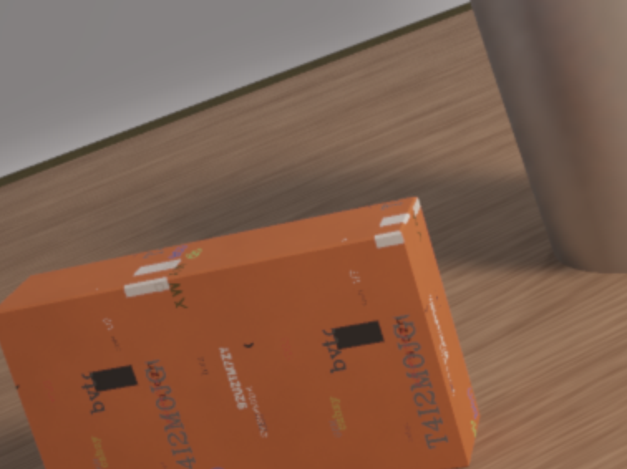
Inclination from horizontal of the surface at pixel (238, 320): 90°
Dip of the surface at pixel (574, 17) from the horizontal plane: 87°
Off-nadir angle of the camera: 73°
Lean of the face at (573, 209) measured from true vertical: 4°
